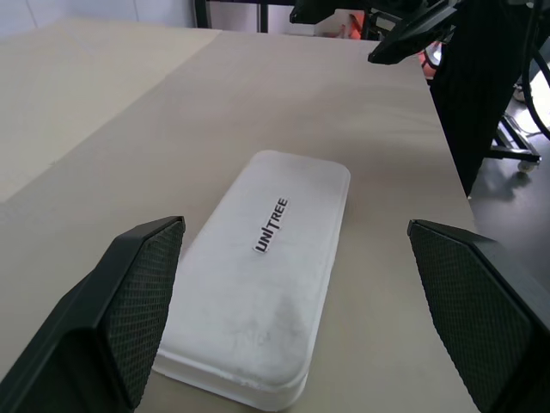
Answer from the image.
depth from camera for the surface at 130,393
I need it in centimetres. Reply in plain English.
About 6.5 cm.
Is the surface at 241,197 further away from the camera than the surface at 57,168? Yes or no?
no
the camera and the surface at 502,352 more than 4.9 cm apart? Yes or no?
yes
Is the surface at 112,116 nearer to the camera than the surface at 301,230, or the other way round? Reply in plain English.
The surface at 301,230 is in front.
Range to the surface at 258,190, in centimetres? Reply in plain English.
That's 25.7 cm.
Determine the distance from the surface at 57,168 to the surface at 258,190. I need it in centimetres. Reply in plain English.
Around 22.5 cm.
